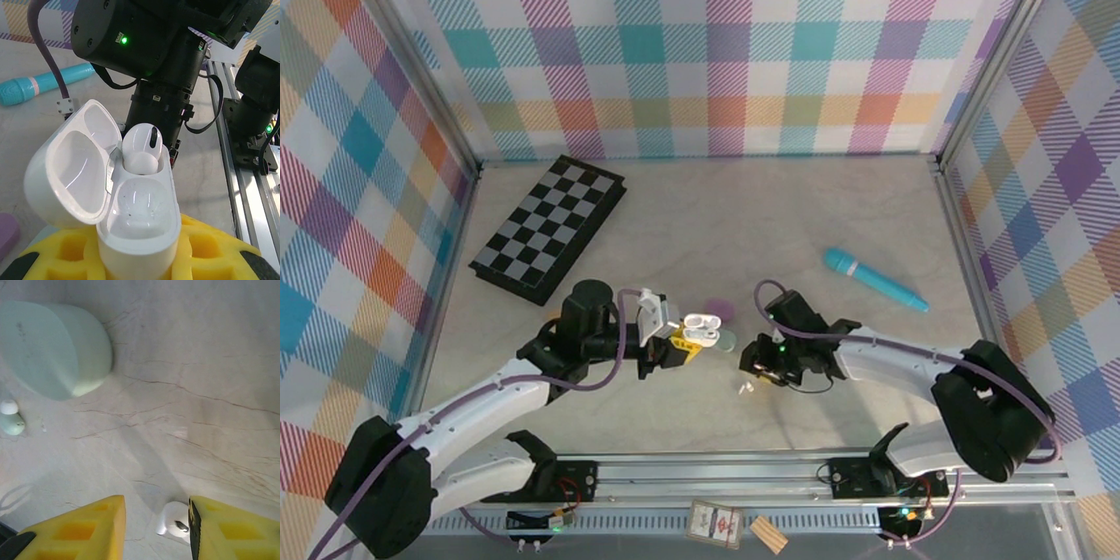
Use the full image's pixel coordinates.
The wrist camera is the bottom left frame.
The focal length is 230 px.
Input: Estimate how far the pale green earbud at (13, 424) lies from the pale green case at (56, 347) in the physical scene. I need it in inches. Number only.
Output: 4.5
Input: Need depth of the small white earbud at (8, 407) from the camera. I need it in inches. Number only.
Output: 7.0
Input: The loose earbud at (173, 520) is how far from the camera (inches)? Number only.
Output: 4.6
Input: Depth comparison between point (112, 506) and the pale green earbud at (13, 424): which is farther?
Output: pale green earbud at (13, 424)
